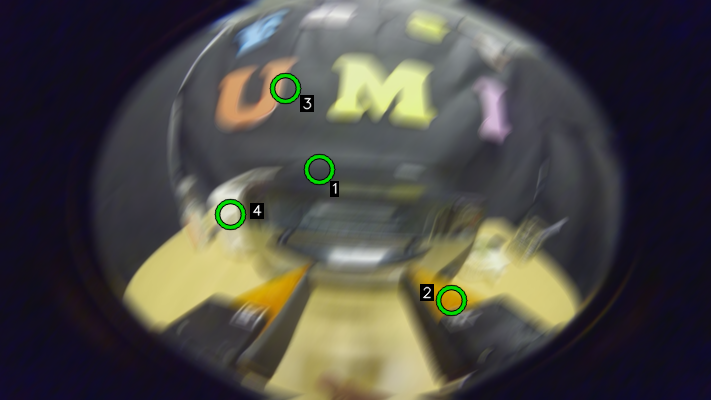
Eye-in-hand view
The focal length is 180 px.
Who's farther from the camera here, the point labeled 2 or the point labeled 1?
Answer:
The point labeled 1
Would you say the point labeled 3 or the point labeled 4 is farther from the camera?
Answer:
The point labeled 3
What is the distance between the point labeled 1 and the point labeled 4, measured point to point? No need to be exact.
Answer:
21 cm
